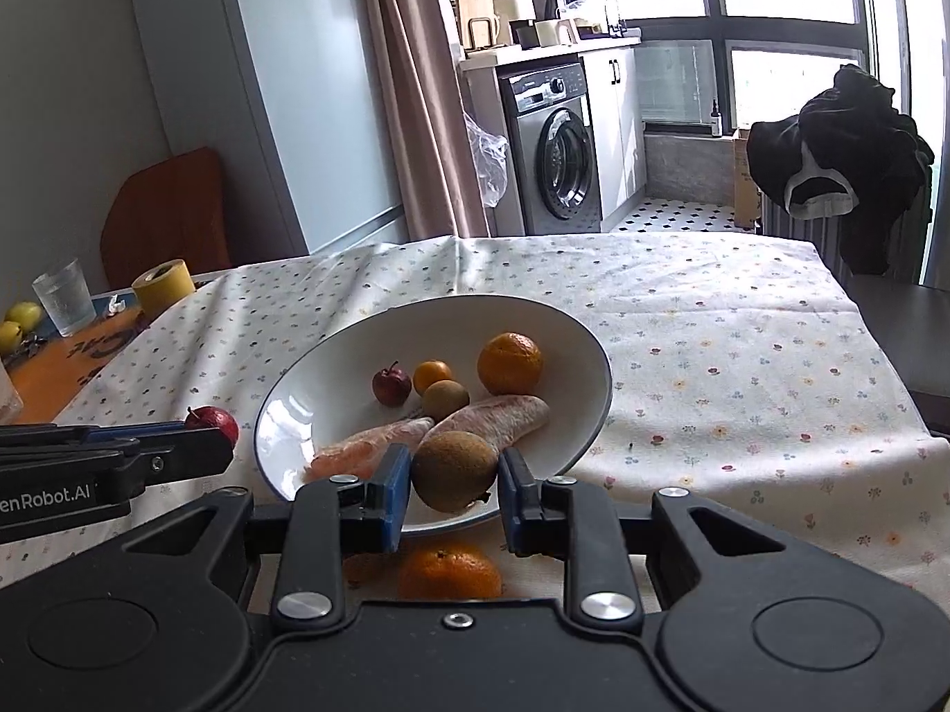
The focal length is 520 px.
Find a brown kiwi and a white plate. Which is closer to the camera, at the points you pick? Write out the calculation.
Brown kiwi: at (454, 470), depth: about 12.9 cm
White plate: at (319, 396), depth: about 33.1 cm
Depths: 12.9 < 33.1
Closer: brown kiwi
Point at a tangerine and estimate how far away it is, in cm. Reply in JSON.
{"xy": [450, 573], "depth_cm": 18.6}
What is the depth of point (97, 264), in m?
1.163
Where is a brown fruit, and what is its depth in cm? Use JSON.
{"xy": [447, 399], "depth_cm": 29.6}
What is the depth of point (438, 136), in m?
1.272
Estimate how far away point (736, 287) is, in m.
0.377
